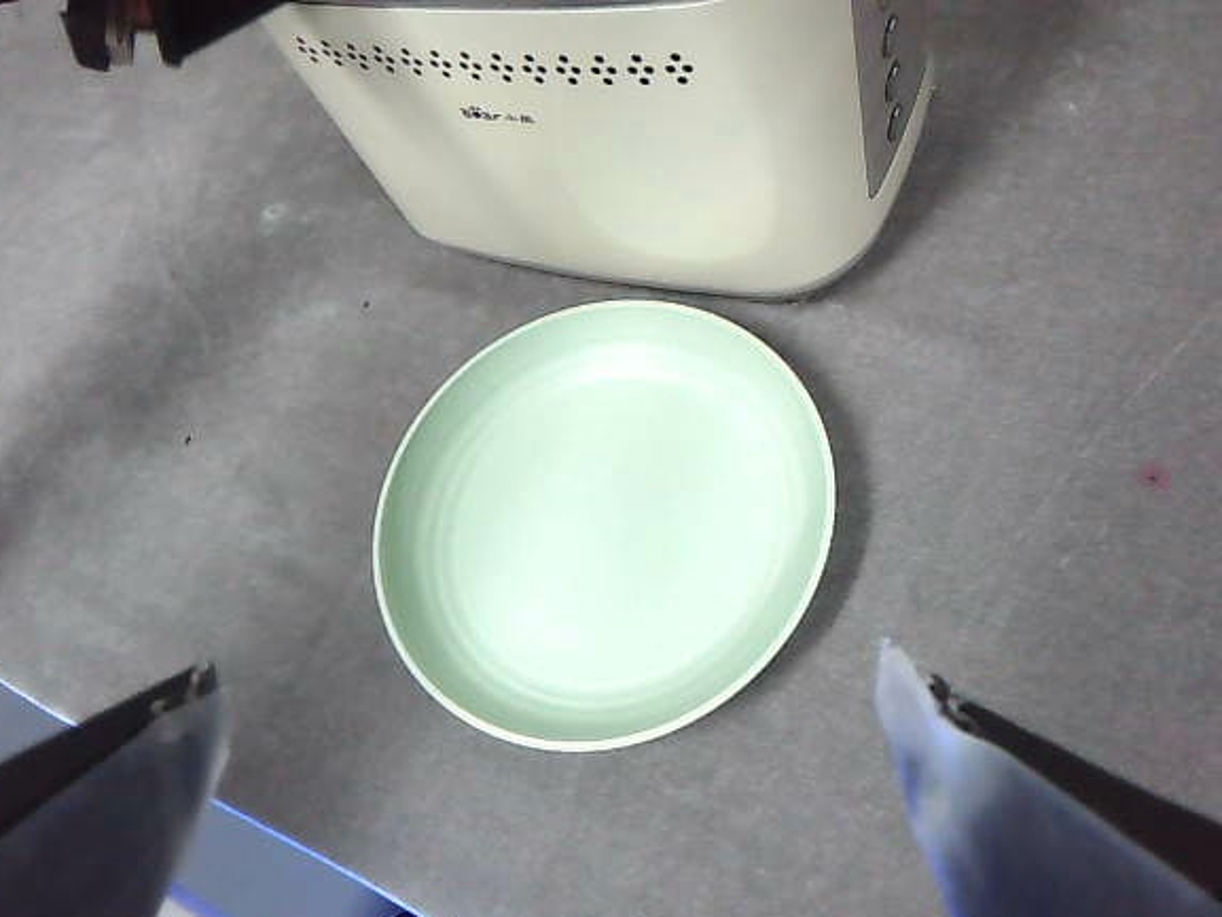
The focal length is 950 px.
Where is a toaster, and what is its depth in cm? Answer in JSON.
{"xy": [710, 147], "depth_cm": 33.2}
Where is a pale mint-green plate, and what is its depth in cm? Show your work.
Pixel: (608, 502)
Opposite edges: (433, 696), (775, 354)
Size in the image = sqrt((775 - 433)**2 + (696 - 354)**2) = 484 px
Actual size ~ 19.7 cm
Depth = focal length * actual size / size in the image = 950 * 19.7 / 484 = 38.7 cm
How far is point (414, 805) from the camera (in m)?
0.394
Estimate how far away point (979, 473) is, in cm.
36.9
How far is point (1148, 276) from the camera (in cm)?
37.7
